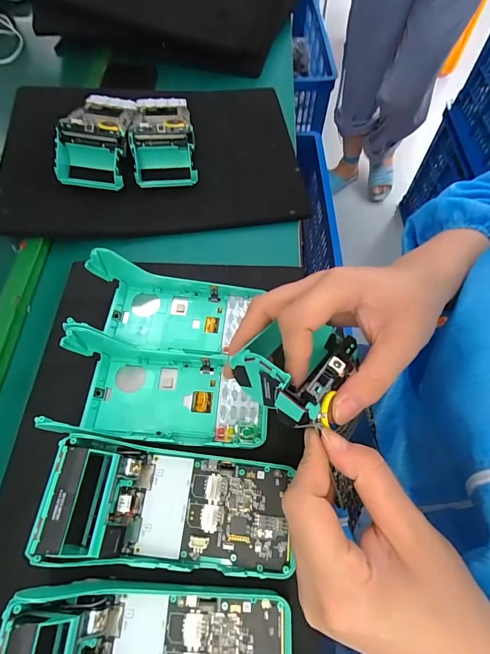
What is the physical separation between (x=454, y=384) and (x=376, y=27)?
1142 millimetres

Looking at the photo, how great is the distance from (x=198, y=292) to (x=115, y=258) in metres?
0.083

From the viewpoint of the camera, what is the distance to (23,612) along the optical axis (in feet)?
0.648

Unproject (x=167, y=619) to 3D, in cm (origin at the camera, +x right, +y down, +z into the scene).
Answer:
(-5.1, 19.5, 23.3)

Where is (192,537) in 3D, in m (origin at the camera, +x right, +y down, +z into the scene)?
(-0.037, 0.150, 0.250)

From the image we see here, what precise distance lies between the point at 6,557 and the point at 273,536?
7.78 inches

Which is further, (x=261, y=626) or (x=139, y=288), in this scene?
(x=139, y=288)

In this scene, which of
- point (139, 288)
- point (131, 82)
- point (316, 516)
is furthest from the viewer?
point (131, 82)

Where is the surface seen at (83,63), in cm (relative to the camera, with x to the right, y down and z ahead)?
(-25.1, -40.8, 54.2)

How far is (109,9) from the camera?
0.489 metres

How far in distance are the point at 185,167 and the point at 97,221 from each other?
0.131 meters

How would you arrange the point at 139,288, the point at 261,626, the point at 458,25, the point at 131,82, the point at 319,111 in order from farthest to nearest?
the point at 319,111
the point at 458,25
the point at 131,82
the point at 139,288
the point at 261,626

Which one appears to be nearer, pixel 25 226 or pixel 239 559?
pixel 239 559

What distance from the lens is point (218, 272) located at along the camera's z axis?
378 mm

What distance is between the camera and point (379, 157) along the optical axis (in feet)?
4.105

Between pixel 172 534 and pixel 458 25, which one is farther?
pixel 458 25

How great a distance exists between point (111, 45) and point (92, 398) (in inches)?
21.88

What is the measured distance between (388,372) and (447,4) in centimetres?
109.5

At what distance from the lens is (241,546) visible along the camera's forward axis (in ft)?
0.824

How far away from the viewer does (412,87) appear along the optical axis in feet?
3.317

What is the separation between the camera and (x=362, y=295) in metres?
0.211

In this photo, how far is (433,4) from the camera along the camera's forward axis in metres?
0.849

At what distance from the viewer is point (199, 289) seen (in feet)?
1.148
